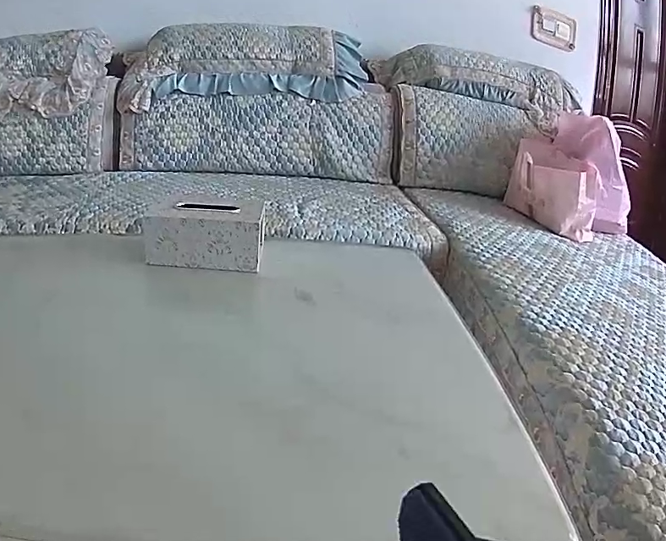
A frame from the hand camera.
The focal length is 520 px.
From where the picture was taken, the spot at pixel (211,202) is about 85.6 centimetres away.
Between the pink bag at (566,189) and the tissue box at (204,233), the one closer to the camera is the tissue box.
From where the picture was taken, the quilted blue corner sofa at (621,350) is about 88.3 centimetres away.
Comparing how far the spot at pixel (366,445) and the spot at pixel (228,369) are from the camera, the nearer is the spot at pixel (366,445).
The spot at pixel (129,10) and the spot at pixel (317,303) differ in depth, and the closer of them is the spot at pixel (317,303).
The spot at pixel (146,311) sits 66.8 centimetres from the camera.
